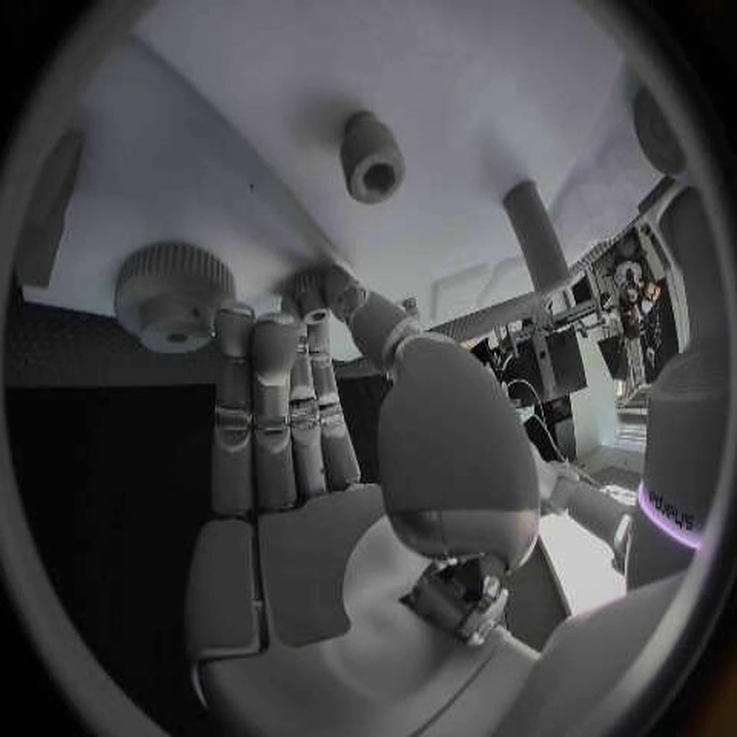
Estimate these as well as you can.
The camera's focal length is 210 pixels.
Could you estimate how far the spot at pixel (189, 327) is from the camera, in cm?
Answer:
Somewhere near 7.1 cm.
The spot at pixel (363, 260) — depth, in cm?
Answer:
Its depth is about 9.7 cm.
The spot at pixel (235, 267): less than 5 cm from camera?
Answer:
No.
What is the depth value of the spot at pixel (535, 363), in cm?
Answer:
About 96.4 cm.
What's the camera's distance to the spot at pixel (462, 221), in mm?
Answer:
The depth is 82 mm.
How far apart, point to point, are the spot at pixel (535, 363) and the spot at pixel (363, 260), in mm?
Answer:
Estimated: 1331 mm.
